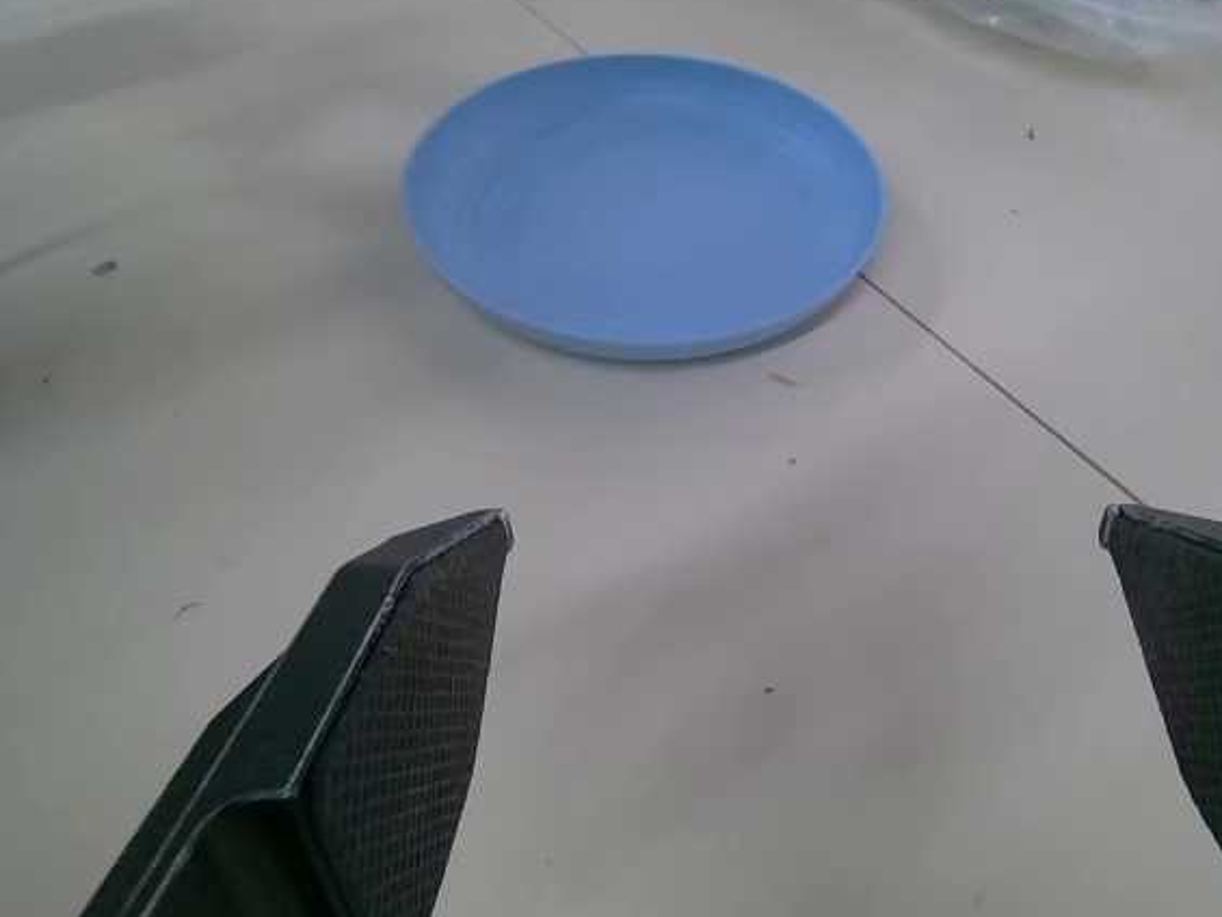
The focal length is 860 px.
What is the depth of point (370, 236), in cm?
36.7
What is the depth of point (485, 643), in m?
0.094
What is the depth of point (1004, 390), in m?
0.340
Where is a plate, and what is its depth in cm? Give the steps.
Location: (636, 206)
Edges: (407, 206), (883, 206)
Span in pixels = 883 − 407 = 476 px
Actual span ≈ 20.1 cm
Distance from the camera = focal length × actual span / span in pixels = 860 × 20.1 / 476 = 36.3 cm
